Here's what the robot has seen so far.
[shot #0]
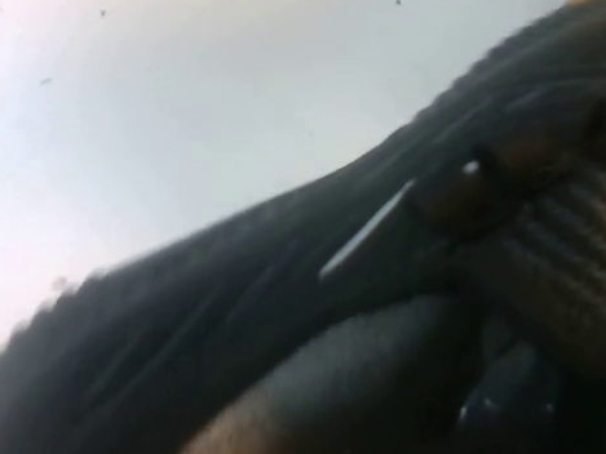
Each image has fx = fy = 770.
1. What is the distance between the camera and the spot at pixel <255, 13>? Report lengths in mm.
426
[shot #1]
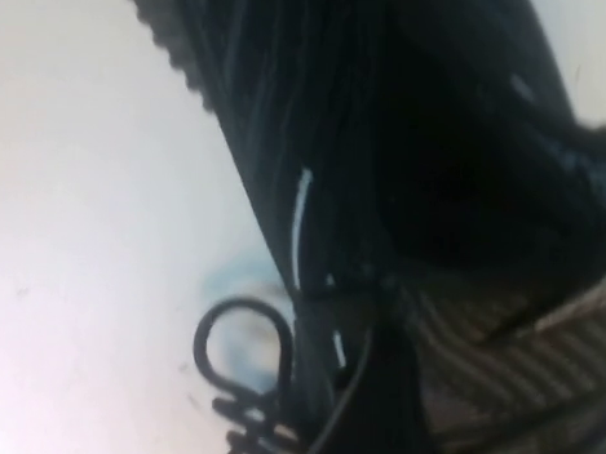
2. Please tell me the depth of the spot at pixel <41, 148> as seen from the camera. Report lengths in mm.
287
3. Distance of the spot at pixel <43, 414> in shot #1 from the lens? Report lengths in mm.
274
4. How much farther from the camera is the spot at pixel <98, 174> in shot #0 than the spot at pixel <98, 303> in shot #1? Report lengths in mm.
160
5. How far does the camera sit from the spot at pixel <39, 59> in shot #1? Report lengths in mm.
292
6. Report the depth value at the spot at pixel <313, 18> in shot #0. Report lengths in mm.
424
